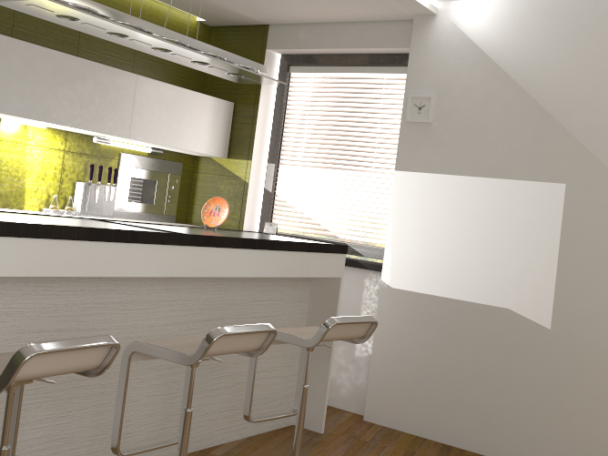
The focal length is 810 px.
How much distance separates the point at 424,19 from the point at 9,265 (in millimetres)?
3363

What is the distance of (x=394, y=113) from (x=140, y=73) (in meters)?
1.84

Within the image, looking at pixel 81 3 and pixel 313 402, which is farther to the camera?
pixel 313 402

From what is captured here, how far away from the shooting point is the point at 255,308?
177 inches

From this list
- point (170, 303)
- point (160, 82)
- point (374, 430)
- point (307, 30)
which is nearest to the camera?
point (170, 303)

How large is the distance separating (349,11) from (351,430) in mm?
2714

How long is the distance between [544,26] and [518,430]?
2375mm

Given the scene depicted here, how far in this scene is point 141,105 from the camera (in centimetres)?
533

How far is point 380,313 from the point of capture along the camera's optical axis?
530 cm

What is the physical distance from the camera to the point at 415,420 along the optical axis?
5136 millimetres

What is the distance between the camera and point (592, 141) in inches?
183

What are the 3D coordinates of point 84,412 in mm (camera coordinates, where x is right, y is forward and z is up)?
(-957, 3511, -804)

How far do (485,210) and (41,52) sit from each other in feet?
9.21

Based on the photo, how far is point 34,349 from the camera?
2.15 meters

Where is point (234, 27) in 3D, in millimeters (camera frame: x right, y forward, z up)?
(-542, 6218, 1560)

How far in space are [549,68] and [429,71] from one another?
30.0 inches

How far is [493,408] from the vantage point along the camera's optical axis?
4874 millimetres

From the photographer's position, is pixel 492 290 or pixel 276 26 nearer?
pixel 492 290

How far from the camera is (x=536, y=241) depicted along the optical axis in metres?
4.79

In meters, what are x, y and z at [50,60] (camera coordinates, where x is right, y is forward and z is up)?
(-1.49, 4.66, 0.99)

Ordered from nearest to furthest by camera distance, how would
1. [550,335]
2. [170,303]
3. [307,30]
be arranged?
[170,303] < [550,335] < [307,30]

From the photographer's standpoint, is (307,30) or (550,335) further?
(307,30)

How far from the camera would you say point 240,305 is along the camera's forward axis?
14.4 ft
